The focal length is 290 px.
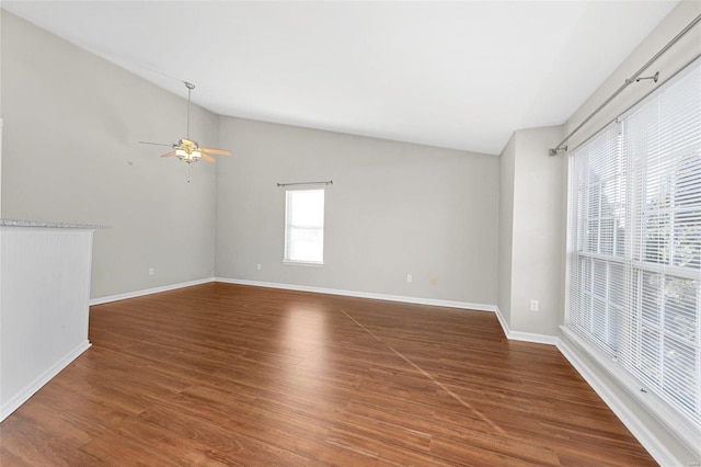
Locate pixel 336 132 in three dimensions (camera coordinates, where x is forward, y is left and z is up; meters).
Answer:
(5.27, 0.25, 1.83)

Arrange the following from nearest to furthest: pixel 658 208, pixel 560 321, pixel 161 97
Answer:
pixel 658 208
pixel 560 321
pixel 161 97

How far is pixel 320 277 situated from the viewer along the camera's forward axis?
5.48 m

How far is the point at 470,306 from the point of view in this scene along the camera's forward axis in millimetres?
4516

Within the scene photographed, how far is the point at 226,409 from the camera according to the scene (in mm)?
1839

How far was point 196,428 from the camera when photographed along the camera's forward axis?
5.45 feet

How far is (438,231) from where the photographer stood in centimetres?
468

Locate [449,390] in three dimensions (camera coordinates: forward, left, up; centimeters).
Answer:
(212, -72, -114)

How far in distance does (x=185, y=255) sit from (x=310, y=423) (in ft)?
16.6

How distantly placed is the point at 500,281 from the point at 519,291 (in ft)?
3.53

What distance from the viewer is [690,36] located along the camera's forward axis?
136cm

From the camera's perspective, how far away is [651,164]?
169cm

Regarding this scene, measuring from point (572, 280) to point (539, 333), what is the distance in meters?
0.71

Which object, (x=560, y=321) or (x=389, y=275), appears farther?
(x=389, y=275)

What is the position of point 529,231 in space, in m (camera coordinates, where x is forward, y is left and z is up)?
(3.11, -1.91, 0.02)

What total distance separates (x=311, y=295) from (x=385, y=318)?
1.74 meters

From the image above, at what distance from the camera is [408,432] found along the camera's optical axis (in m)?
1.66

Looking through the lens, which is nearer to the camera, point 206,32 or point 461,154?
point 206,32

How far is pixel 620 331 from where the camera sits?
1.98 metres

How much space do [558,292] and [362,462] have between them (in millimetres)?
2681

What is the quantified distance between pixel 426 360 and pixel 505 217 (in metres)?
2.11

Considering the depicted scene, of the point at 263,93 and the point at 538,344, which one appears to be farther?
the point at 263,93

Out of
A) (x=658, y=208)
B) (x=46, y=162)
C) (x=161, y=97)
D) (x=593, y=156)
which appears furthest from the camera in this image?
(x=161, y=97)
